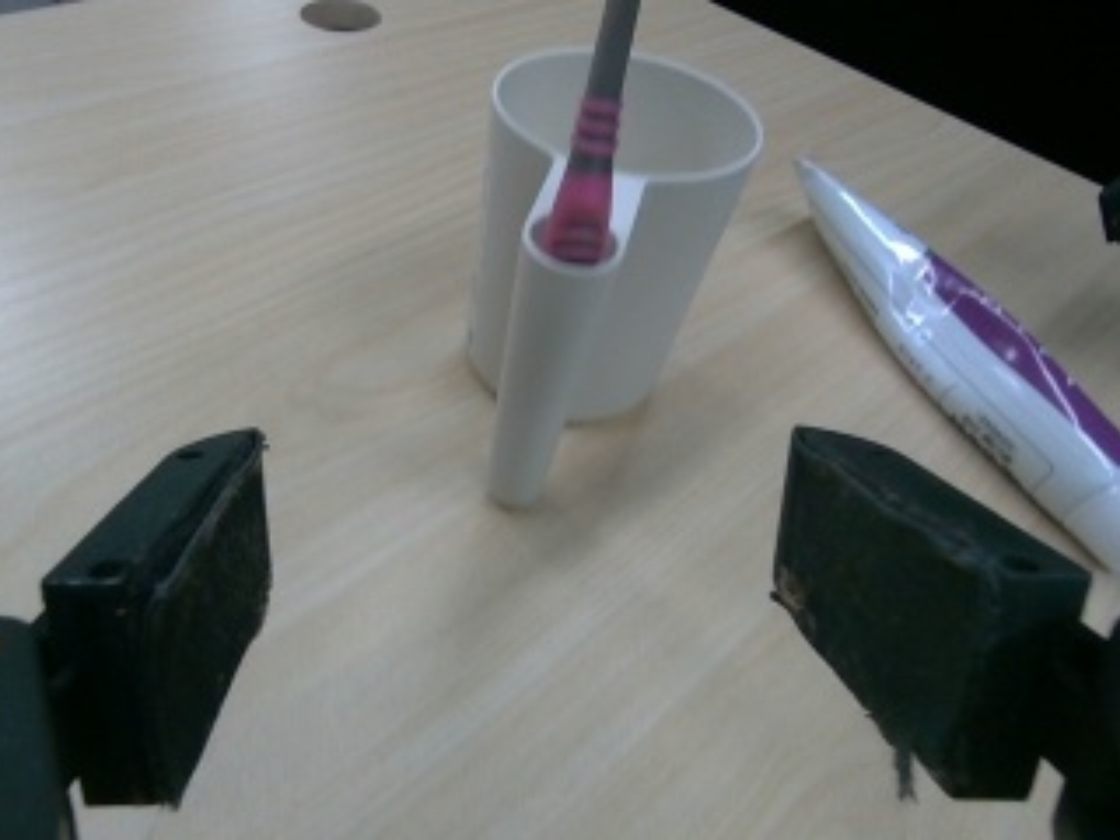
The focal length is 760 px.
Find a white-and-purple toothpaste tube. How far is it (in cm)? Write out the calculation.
Position in the image: (985, 351)
Edge pixels: (938, 405), (1019, 324)
Size in the image = √((1019 − 938)² + (405 − 324)²) = 115 px
Physical size ≈ 3.9 cm
Depth = focal length × physical size / size in the image = 760 × 3.9 / 115 = 25.8 cm
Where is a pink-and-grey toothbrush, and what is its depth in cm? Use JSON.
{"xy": [593, 120], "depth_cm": 14.1}
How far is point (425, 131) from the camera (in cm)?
38.1
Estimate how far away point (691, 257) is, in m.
0.215
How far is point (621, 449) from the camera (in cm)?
25.7
